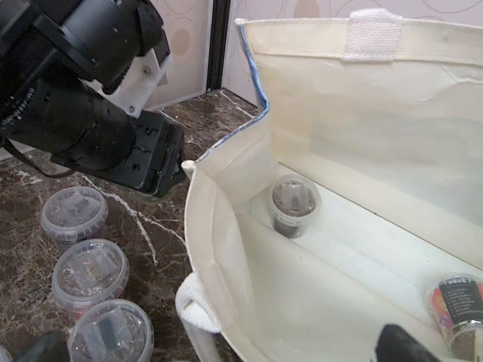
Which side of the upright jar at (292, 204), left or right from the camera's view, is nearer to the tipped jar at (471, 317) for a hand to reach in?
1: right
2: left

1: right

If the tipped jar at (471, 317) and the upright jar at (292, 204) swapped places, on which side of the tipped jar at (471, 317) would the upright jar at (292, 204) then be in the image, left or right?
1: left
2: right

2: right

